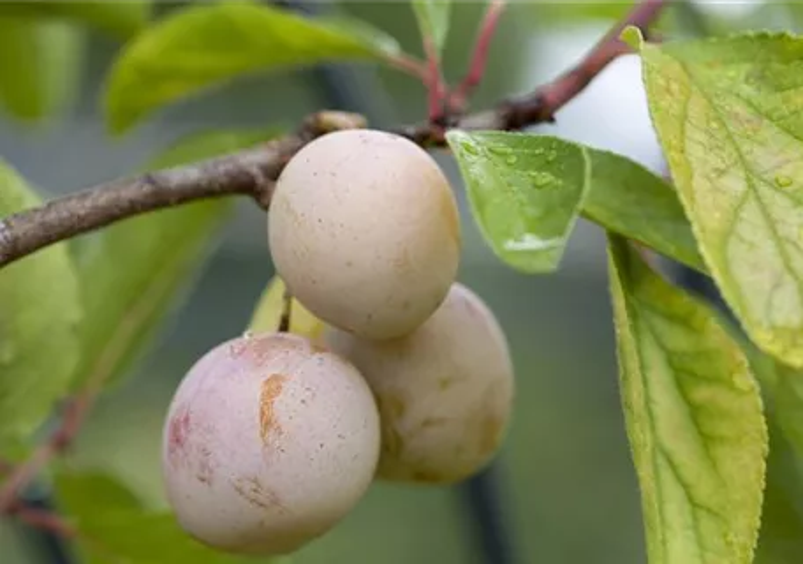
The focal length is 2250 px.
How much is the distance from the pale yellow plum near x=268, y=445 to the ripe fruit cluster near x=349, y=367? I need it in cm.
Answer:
1.8 cm
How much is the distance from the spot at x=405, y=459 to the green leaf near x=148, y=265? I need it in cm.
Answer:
10.7 cm
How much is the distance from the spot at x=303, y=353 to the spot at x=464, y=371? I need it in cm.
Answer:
3.1 cm
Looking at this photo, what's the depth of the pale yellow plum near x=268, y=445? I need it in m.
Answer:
0.293 m
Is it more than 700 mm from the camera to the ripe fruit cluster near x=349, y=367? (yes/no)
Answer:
no
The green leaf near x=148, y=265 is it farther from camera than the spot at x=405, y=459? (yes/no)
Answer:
yes
